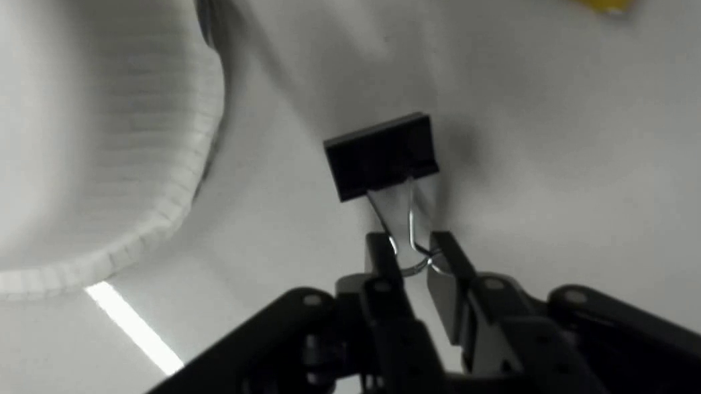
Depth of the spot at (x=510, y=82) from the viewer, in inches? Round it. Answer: Close to 7in.
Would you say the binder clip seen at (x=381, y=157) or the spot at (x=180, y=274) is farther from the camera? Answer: Farther: the spot at (x=180, y=274)
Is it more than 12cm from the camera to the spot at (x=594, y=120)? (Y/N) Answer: Y
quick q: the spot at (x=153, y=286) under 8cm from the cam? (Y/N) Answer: N
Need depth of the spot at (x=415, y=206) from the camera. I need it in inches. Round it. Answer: The camera is 7in from the spot at (x=415, y=206).
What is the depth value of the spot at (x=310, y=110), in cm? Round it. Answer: Roughly 16cm.
